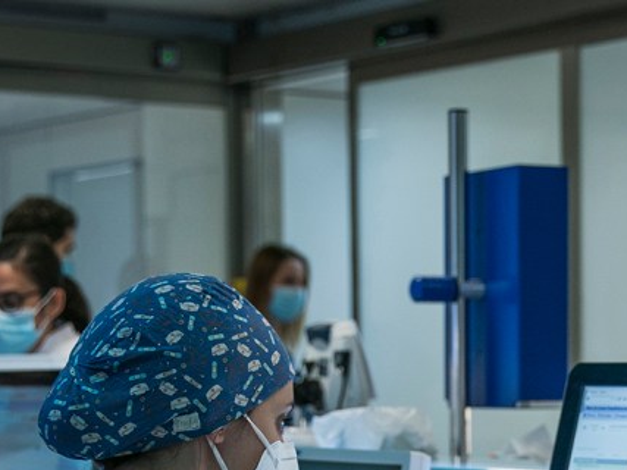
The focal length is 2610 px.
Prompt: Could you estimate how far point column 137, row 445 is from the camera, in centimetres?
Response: 272.9 centimetres

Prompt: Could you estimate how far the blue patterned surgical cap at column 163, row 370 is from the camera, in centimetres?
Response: 270.6 centimetres

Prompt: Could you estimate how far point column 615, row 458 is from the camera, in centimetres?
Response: 323.7 centimetres

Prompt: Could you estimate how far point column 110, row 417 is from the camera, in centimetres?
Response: 269.8 centimetres

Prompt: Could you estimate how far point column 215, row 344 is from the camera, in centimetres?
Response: 273.9 centimetres

